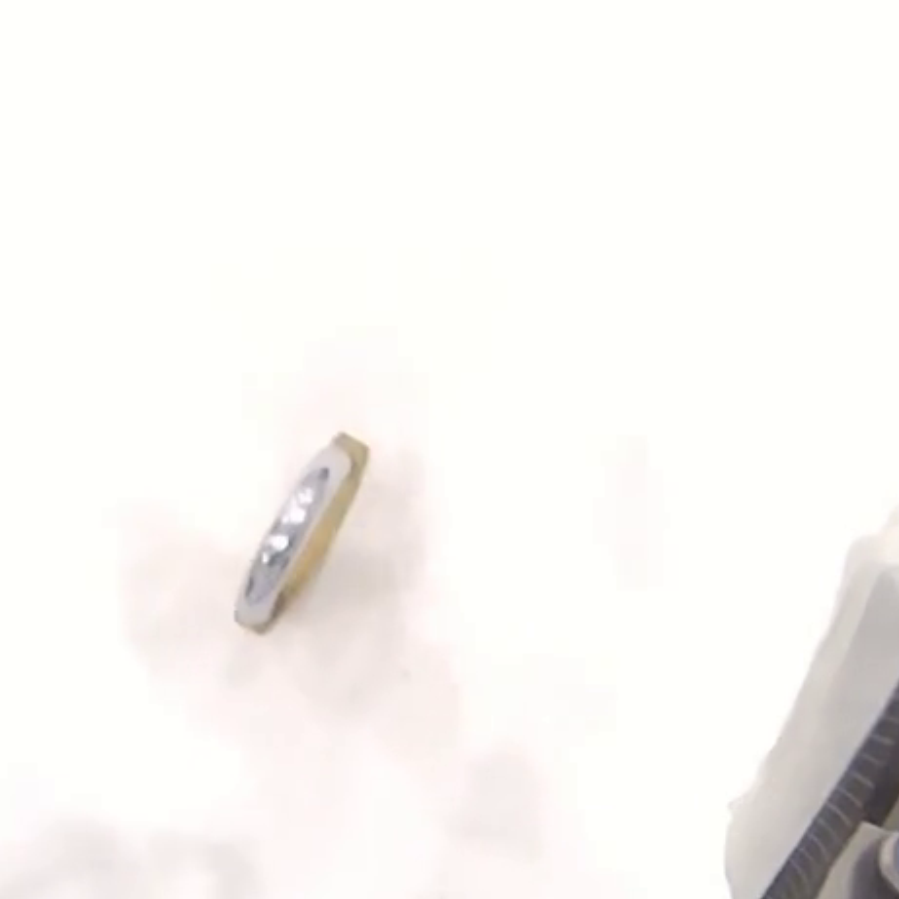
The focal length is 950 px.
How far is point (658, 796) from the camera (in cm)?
23.5
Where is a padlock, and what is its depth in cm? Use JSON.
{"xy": [303, 531], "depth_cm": 22.5}
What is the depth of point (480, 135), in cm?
22.2
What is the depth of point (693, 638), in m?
0.232
